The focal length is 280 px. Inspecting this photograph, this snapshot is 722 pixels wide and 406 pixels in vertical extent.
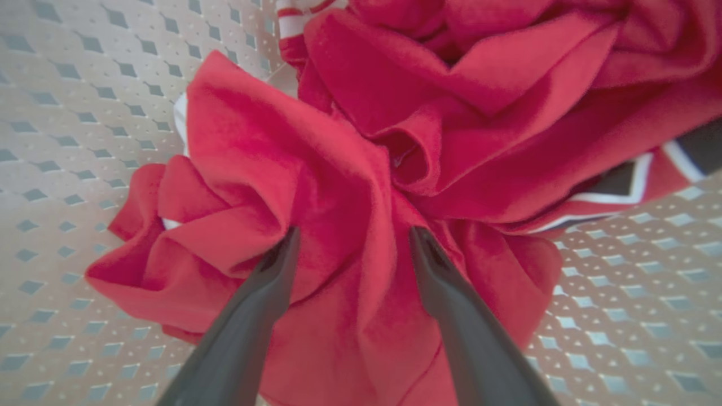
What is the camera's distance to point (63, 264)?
0.115 m

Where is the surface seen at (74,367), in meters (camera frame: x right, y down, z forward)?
(-0.112, 0.068, 0.099)

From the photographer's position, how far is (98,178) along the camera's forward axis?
12.7cm

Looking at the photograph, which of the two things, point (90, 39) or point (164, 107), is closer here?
point (90, 39)

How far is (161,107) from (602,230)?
8.54 inches

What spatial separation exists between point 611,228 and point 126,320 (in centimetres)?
23.5

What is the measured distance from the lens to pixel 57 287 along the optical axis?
109 mm

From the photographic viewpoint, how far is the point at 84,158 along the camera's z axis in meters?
0.116

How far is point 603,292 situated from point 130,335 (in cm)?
21.5

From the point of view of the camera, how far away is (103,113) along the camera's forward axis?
0.111m

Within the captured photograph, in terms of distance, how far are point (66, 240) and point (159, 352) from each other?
7.0 centimetres

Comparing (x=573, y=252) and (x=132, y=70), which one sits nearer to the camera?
(x=132, y=70)

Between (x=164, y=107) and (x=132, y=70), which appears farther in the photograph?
(x=164, y=107)

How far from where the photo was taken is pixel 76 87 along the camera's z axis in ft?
0.318

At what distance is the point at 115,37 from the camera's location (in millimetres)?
96

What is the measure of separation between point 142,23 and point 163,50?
13 millimetres

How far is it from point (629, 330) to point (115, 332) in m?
0.214

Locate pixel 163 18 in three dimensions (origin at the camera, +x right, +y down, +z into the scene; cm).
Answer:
(-7.7, -7.0, 10.3)

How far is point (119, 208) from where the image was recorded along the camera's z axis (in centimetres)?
14.4

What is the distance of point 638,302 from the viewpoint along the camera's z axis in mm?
96

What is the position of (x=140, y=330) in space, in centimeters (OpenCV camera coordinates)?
(-11.1, 6.8, 13.4)
